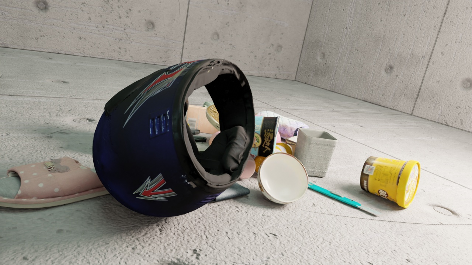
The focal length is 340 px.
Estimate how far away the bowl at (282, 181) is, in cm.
75.2
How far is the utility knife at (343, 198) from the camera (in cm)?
81.0
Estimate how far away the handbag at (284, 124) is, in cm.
128.7
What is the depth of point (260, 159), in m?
0.892
